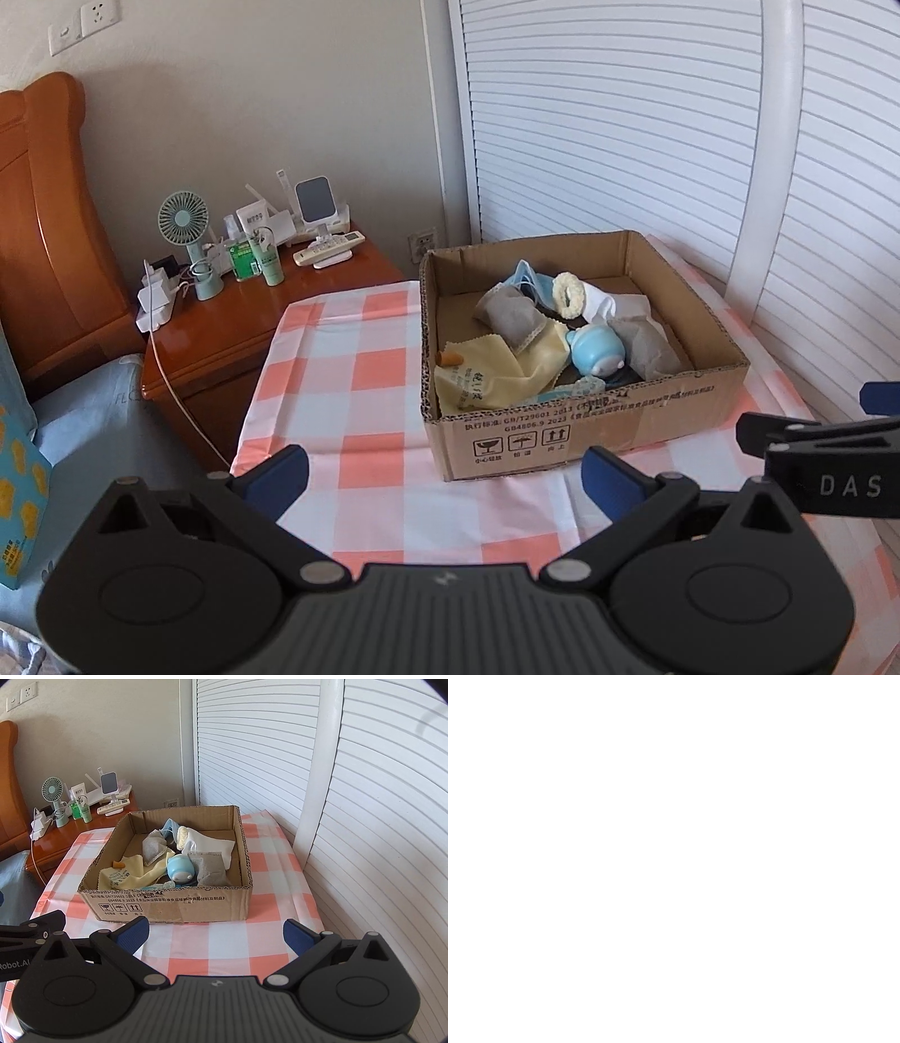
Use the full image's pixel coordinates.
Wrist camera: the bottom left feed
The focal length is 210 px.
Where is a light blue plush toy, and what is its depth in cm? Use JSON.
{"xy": [180, 871], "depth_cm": 31.9}
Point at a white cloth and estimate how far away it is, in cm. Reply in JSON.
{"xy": [216, 844], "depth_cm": 40.8}
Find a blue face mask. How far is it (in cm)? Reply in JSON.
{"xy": [169, 825], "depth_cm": 43.4}
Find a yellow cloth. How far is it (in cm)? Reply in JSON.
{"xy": [126, 875], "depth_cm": 35.8}
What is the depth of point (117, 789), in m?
0.683
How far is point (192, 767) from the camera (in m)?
0.975
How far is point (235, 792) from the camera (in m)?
0.700
